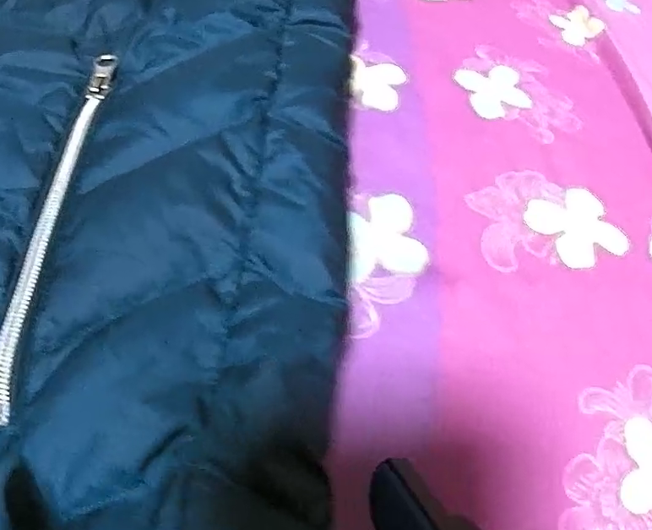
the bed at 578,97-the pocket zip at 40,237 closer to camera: pocket zip
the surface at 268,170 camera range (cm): 16
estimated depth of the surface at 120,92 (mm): 189
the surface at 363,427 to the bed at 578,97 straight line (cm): 19
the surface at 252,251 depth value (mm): 143
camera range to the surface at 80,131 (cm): 18
